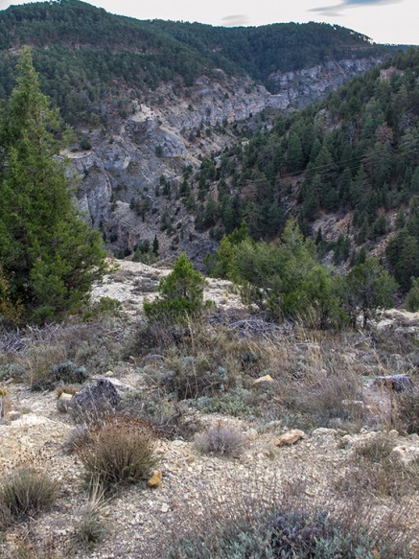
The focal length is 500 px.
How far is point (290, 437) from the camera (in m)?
4.258
